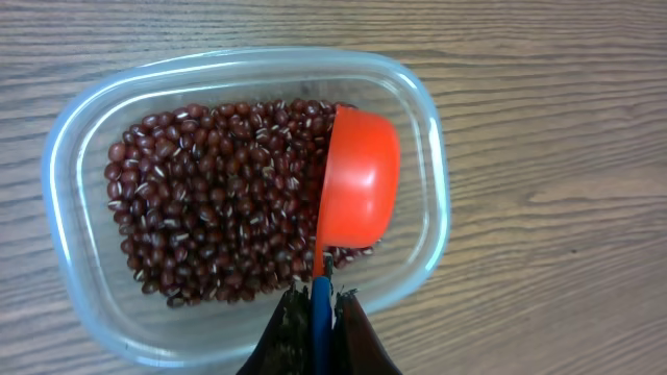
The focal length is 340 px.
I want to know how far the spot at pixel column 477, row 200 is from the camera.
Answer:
The camera is 26.3 centimeters from the spot at pixel column 477, row 200.
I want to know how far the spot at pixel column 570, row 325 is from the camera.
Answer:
The camera is 31.0 centimeters from the spot at pixel column 570, row 325.
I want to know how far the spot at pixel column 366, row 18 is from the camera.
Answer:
The camera is 22.2 centimeters from the spot at pixel column 366, row 18.
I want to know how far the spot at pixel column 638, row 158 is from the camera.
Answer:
The camera is 32.8 centimeters from the spot at pixel column 638, row 158.
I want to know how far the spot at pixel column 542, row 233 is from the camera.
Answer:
The camera is 29.0 centimeters from the spot at pixel column 542, row 233.
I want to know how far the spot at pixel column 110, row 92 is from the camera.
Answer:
The camera is 11.3 centimeters from the spot at pixel column 110, row 92.
